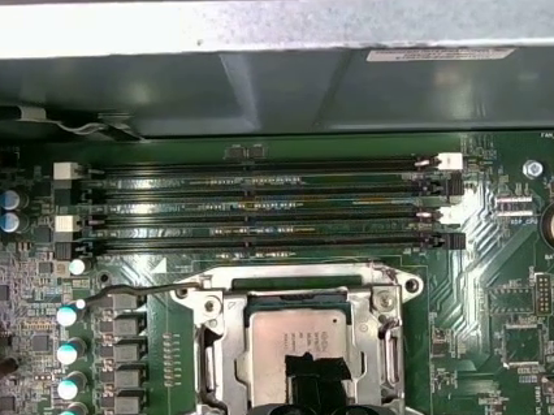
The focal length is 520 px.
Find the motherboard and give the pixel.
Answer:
(544, 318)

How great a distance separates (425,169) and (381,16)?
150 millimetres

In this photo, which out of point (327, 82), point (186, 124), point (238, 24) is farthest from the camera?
point (186, 124)

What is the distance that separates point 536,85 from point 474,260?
0.10 m

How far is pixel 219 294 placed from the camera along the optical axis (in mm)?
208

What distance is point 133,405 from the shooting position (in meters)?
0.21

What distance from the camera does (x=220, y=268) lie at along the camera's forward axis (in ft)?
0.69

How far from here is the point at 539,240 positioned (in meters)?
0.21

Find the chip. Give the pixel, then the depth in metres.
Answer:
[297,341], 0.204 metres

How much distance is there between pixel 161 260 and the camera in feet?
0.70

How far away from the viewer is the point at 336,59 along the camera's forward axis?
0.348ft

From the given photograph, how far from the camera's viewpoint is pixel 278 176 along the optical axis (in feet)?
0.69

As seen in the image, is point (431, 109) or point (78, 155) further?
point (78, 155)

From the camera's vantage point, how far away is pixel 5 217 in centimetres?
20.6

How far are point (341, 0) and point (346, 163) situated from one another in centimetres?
14.8

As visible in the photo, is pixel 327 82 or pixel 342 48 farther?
pixel 327 82

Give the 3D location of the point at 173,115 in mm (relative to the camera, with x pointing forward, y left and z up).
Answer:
(184, 37, 33)

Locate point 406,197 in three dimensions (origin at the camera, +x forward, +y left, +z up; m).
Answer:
(0.208, -0.053, 0.004)
